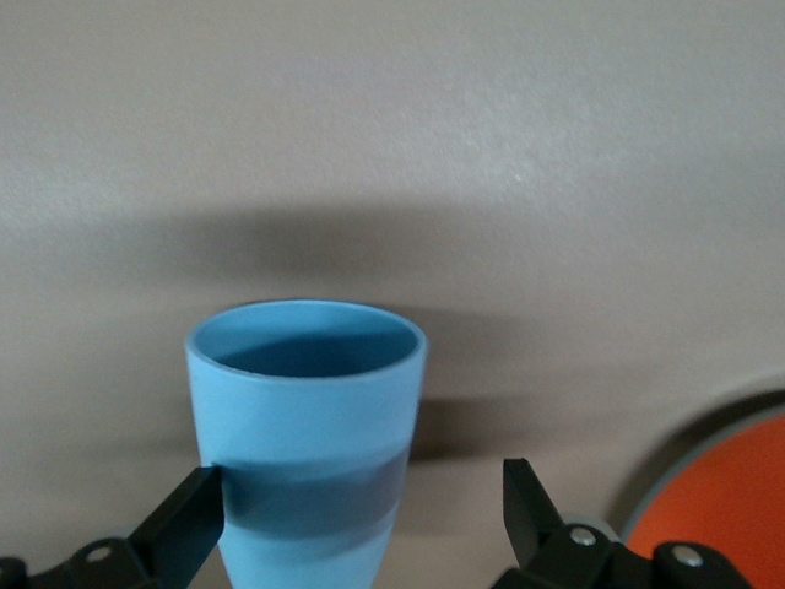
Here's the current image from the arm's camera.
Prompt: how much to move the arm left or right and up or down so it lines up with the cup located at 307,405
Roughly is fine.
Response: 0.01 m left, then 0.03 m up.

